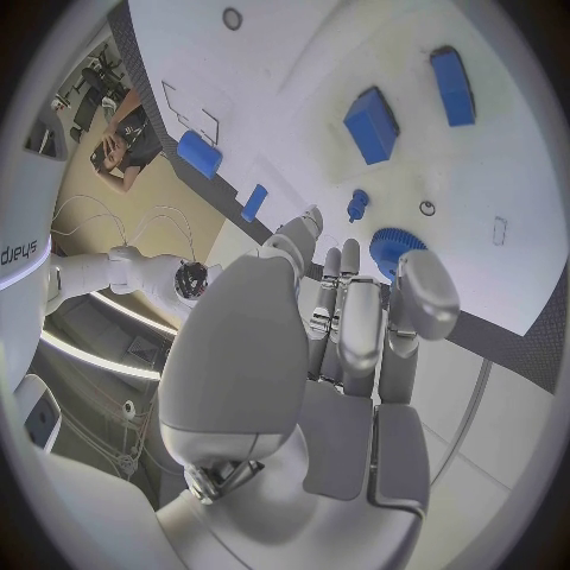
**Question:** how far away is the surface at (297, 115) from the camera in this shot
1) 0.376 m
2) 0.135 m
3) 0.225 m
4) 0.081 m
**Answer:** 4

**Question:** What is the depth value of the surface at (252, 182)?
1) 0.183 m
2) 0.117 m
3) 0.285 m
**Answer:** 1

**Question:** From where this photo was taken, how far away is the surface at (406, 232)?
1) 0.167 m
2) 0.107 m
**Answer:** 2

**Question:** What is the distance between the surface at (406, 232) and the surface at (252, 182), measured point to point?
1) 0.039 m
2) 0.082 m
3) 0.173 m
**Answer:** 3

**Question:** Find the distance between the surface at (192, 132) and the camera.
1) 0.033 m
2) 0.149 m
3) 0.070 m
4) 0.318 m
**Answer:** 2

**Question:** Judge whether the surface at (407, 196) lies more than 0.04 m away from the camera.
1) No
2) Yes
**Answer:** 2

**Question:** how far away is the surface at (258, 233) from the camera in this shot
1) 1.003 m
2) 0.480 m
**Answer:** 2

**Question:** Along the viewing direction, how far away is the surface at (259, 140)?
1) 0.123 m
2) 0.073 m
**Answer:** 1

